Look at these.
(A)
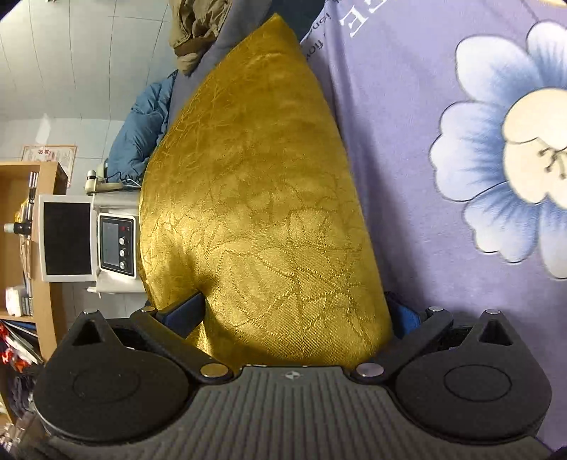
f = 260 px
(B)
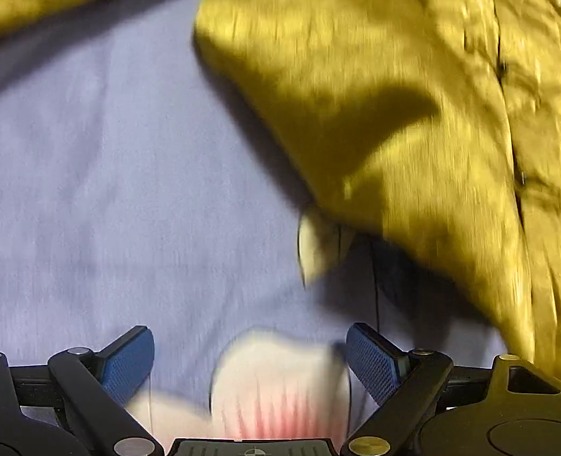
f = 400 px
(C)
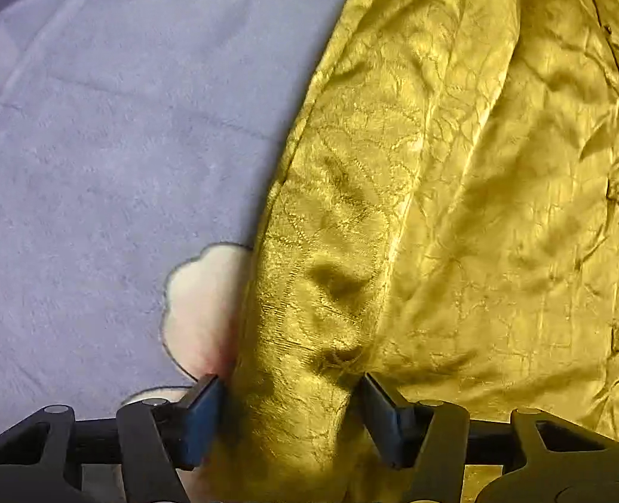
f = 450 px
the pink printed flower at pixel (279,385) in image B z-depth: 153 mm
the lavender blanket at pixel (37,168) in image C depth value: 153 mm
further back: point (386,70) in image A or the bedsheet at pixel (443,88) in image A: point (386,70) in image A
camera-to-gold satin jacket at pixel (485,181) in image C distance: 186 mm
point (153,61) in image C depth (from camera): 179 mm
